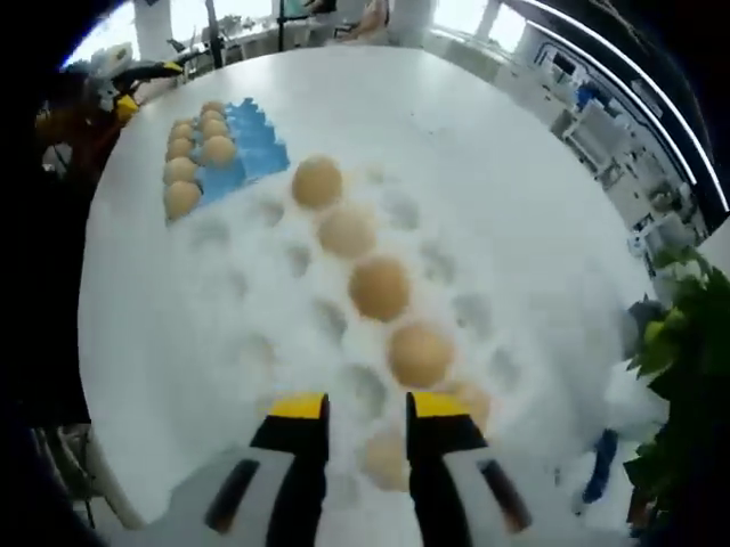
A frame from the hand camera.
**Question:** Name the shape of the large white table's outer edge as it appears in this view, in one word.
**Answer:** Curved

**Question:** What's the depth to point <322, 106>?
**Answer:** Approx. 12.4 in

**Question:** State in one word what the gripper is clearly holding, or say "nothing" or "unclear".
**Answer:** Unclear

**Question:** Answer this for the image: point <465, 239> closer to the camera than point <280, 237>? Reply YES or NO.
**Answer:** NO

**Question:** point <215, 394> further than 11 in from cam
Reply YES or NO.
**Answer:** NO

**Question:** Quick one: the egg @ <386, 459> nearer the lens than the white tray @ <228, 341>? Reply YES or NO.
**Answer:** YES

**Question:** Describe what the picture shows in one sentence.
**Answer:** A gripper with yellow-tipped black fingers reaches over a white table with brown eggs in a white tray and more eggs in a blue carton, with a bright room in the background.

